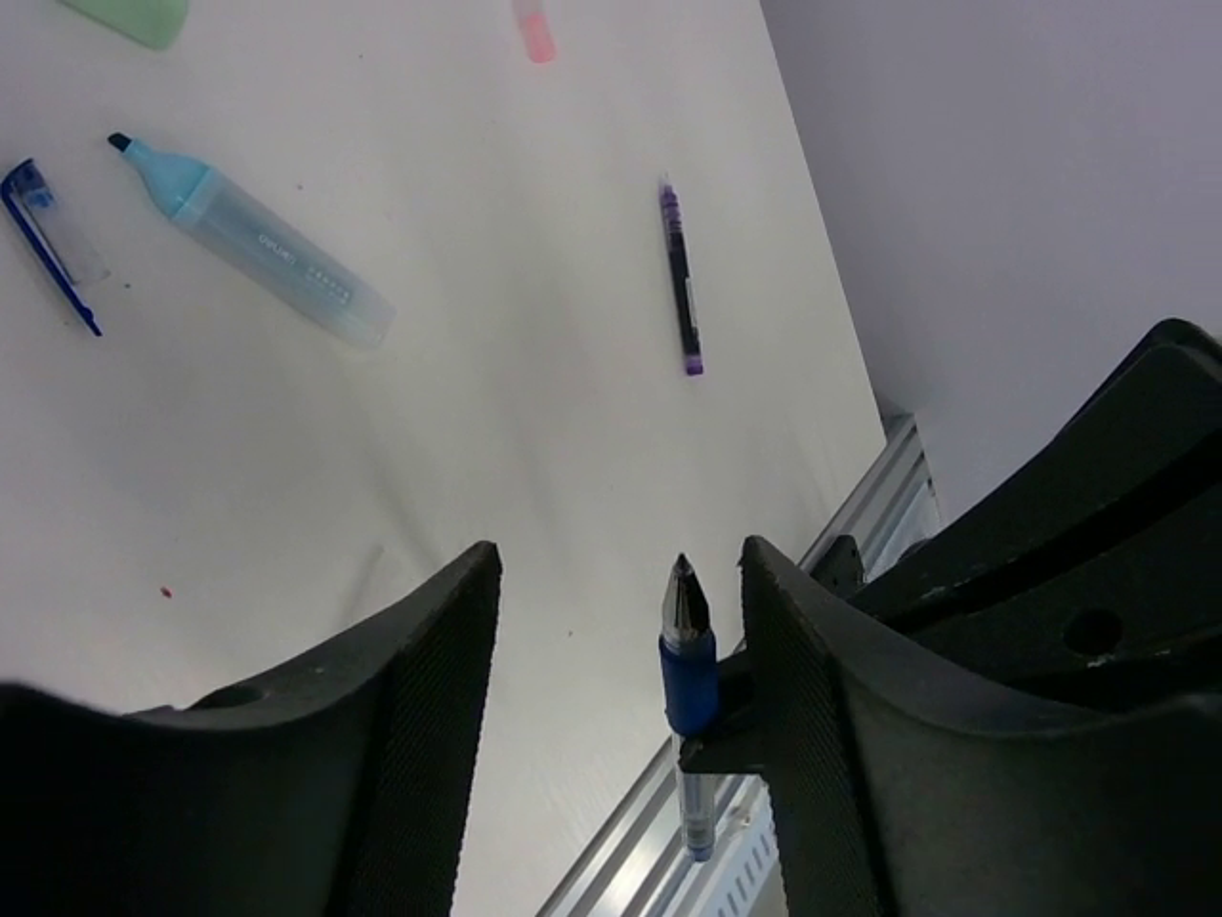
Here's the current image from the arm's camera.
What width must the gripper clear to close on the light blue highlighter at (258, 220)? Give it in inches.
About 0.9 inches.

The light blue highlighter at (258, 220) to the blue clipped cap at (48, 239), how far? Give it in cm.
About 6.0 centimetres apart.

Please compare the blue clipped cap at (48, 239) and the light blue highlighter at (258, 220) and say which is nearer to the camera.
The blue clipped cap is in front.

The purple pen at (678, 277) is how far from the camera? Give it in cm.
Depth: 45.2 centimetres.

